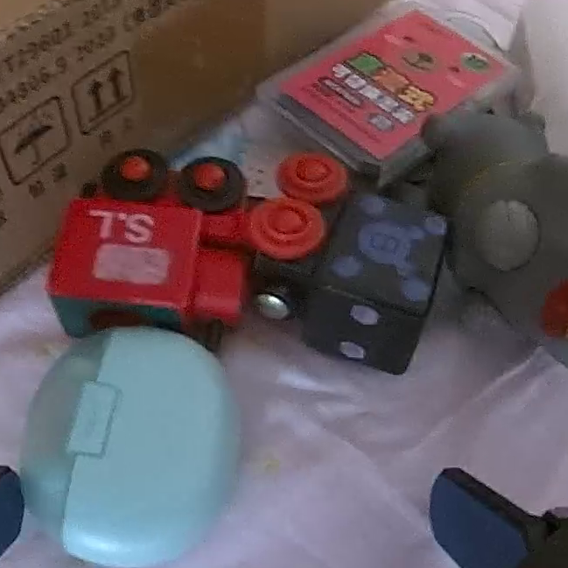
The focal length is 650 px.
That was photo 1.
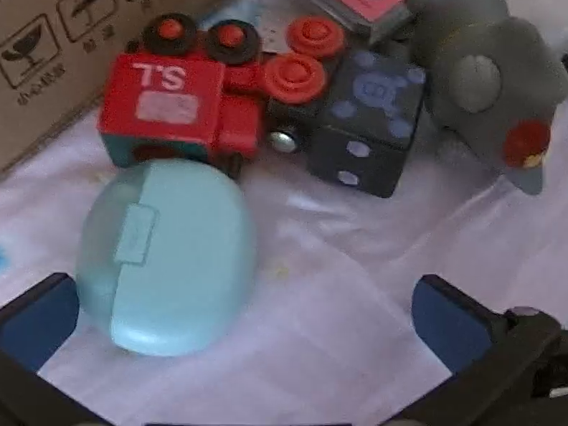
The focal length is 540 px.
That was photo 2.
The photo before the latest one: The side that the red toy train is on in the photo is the left.
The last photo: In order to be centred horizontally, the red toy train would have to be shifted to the right.
